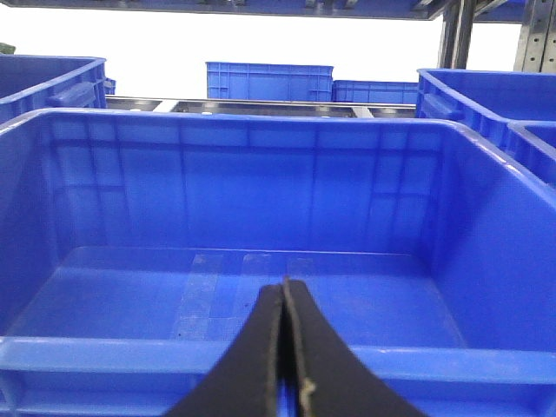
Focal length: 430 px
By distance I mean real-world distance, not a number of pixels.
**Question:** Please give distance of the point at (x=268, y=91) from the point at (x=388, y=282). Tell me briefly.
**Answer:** Straight line: 1.132 meters.

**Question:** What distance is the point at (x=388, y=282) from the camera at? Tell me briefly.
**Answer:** Maybe 0.462 meters.

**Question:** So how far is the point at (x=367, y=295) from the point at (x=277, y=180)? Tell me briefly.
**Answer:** About 0.153 meters.

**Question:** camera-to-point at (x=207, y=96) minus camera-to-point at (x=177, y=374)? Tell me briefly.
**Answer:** 1.319 meters.

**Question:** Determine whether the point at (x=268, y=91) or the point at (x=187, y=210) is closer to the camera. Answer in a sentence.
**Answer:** The point at (x=187, y=210) is nearer the lens.

